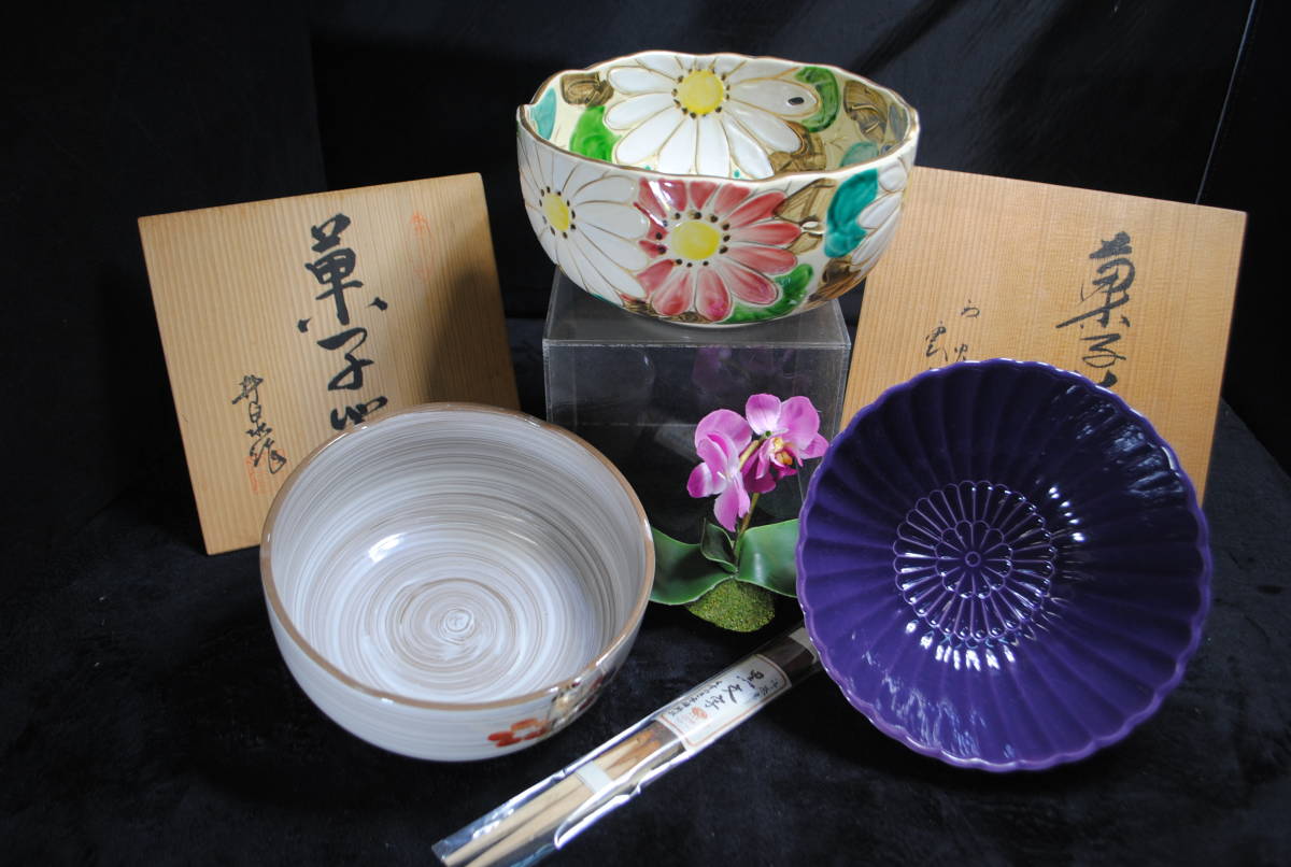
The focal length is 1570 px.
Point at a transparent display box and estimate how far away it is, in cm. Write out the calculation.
Pixel: (679, 388)
Edge pixels: (548, 383), (841, 399)
Size in the image = sqrt((841 - 548)^2 + (399 - 383)^2) = 293 px
Real size: about 16.9 cm
Distance from the camera = focal length * real size / size in the image = 1570 * 16.9 / 293 = 90.6 cm
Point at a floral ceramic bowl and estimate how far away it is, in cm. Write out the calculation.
Pixel: (714, 183)
Edge pixels: (521, 180), (904, 183)
Size in the image = sqrt((904 - 521)^2 + (183 - 180)^2) = 383 px
Real size: about 19.7 cm
Distance from the camera = focal length * real size / size in the image = 1570 * 19.7 / 383 = 80.8 cm
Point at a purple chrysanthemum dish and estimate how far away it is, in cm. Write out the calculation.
Pixel: (1003, 564)
Edge pixels: (837, 440), (1169, 687)
Size in the image = sqrt((1169 - 837)^2 + (687 - 440)^2) = 414 px
Real size: about 20.3 cm
Distance from the camera = focal length * real size / size in the image = 1570 * 20.3 / 414 = 77.0 cm
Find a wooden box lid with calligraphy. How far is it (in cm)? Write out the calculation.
Pixel: (1058, 296)
Edge pixels: (876, 269), (1228, 318)
Size in the image = sqrt((1228 - 876)^2 + (318 - 269)^2) = 355 px
Real size: about 20.4 cm
Distance from the camera = focal length * real size / size in the image = 1570 * 20.4 / 355 = 90.2 cm
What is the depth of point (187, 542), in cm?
88.5
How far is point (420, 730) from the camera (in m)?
0.687
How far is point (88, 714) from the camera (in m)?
0.775
